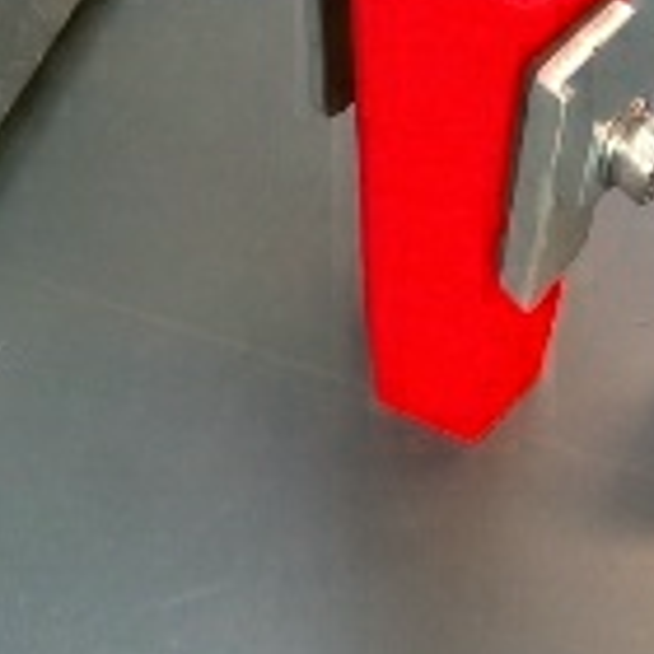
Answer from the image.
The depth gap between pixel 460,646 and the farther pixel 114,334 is 4 cm.
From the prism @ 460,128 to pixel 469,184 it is 1 cm.
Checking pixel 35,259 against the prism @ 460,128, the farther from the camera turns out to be pixel 35,259.
